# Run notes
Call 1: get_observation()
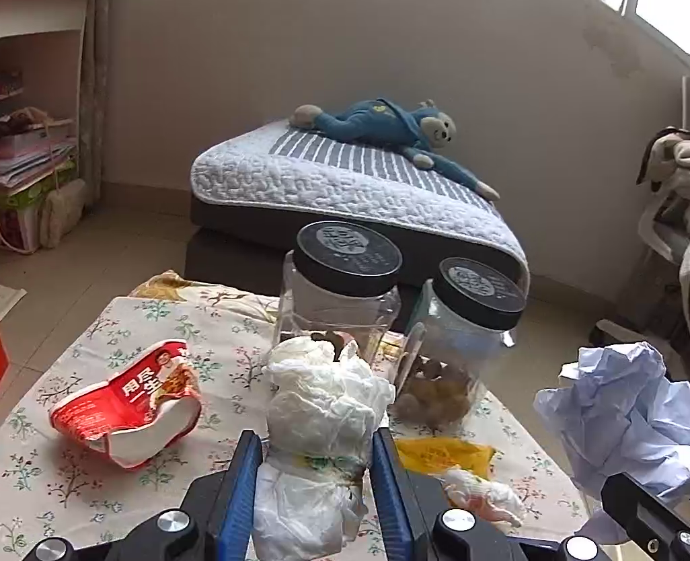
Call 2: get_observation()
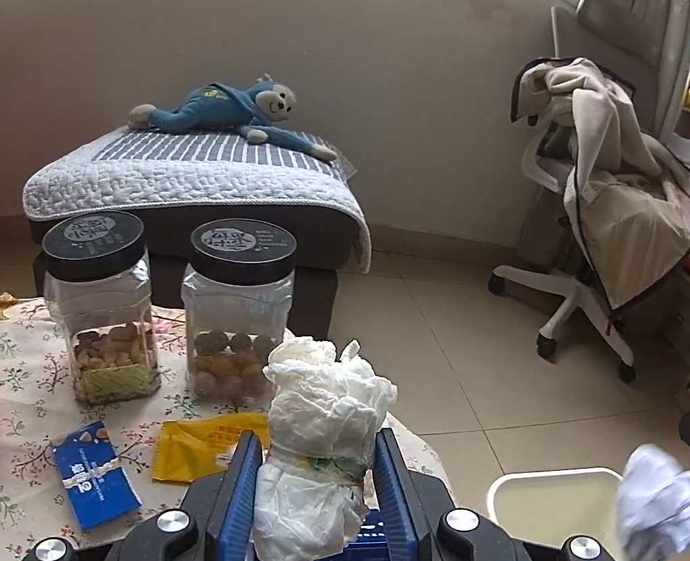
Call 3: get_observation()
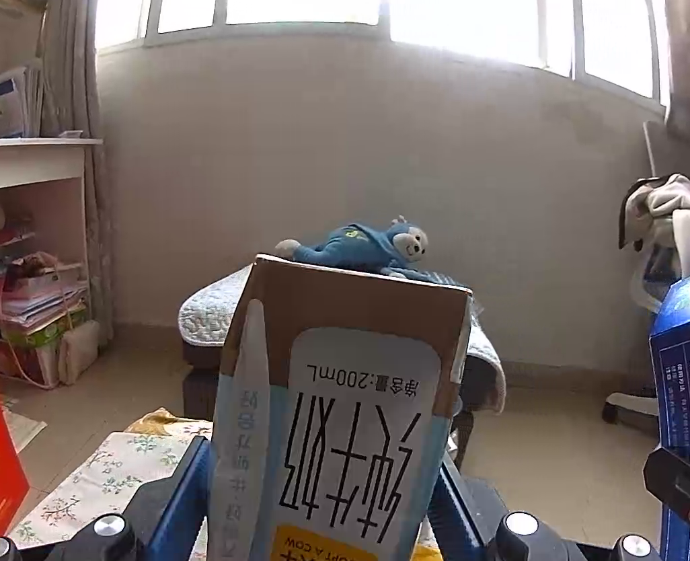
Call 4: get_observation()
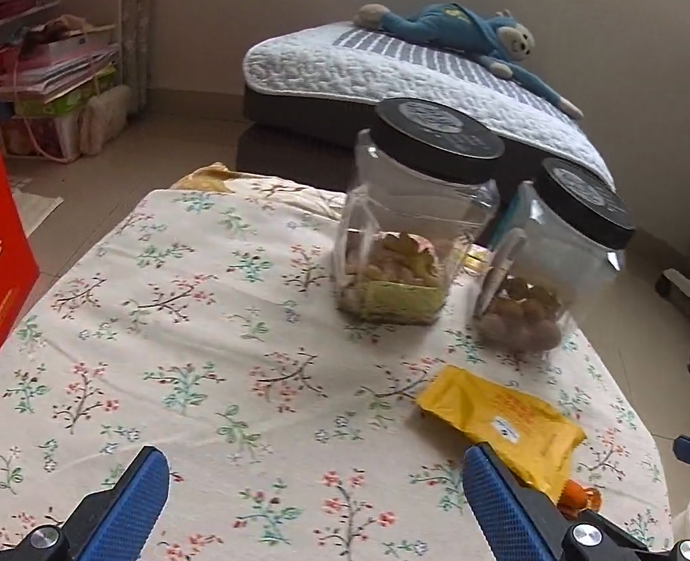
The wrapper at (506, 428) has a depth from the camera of 0.264 m.
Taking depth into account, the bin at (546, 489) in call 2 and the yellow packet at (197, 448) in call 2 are 0.364 m apart.
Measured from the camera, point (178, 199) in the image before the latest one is 1.221 m away.
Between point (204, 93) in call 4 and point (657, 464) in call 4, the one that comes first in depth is point (657, 464) in call 4.
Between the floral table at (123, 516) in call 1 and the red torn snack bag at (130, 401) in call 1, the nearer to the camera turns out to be the floral table.
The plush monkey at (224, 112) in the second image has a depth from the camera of 0.814 m.
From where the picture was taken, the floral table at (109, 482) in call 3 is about 0.402 m away.
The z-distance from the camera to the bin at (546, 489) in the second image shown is 0.372 m.
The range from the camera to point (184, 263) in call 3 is 1.269 m.
